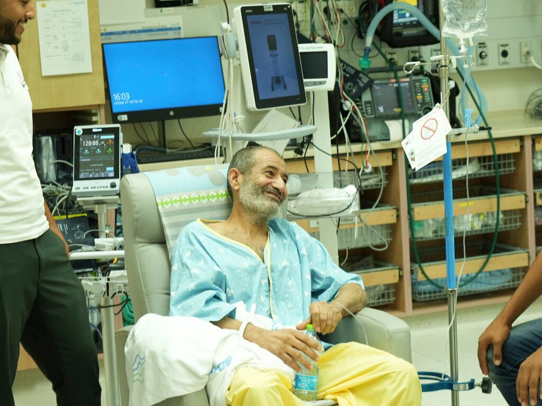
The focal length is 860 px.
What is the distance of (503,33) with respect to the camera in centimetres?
509

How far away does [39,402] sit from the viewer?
3770 mm

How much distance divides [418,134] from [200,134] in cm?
202

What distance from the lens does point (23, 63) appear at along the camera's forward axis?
12.2ft

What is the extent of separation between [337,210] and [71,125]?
184 cm

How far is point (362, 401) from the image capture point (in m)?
2.36

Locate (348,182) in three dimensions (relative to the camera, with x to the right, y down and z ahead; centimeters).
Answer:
(30, -8, 330)

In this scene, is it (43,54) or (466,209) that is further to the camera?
(466,209)

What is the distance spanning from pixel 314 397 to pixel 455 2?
1407mm

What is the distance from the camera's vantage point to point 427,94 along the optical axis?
449 cm

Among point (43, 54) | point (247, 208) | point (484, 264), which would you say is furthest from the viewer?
point (484, 264)

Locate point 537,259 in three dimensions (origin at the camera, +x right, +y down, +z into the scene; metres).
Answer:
(0.78, 0.17, 2.57)

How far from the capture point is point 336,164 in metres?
4.29

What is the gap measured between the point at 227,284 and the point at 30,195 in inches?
25.7

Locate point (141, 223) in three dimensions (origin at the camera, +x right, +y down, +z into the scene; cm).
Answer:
(-41, 7, 273)

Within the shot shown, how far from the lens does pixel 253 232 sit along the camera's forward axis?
2813 mm

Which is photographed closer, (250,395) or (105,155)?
(250,395)

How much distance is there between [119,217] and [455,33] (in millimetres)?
1728

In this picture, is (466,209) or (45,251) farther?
(466,209)

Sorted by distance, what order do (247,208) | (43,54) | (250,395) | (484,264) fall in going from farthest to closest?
(484,264)
(43,54)
(247,208)
(250,395)

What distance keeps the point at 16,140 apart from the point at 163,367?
74cm

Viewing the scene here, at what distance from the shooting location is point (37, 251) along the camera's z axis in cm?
242

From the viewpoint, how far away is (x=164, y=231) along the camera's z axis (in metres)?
2.76
